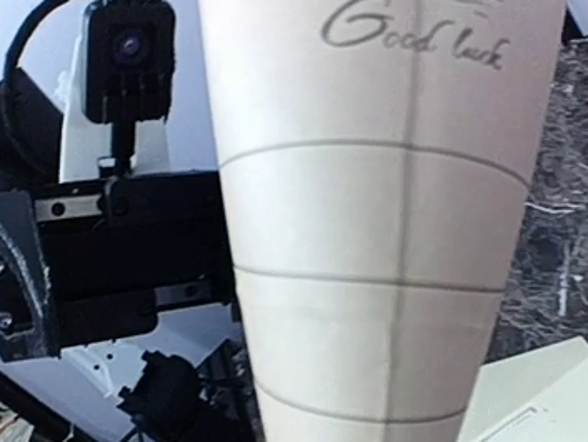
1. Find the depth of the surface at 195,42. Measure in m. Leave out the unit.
0.706
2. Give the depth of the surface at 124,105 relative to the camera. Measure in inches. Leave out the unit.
8.7
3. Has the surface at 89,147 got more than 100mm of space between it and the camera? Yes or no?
yes
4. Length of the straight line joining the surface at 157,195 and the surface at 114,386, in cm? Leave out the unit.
37.5
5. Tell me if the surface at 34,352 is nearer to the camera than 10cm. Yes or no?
no
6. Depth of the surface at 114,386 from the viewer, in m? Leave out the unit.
0.546
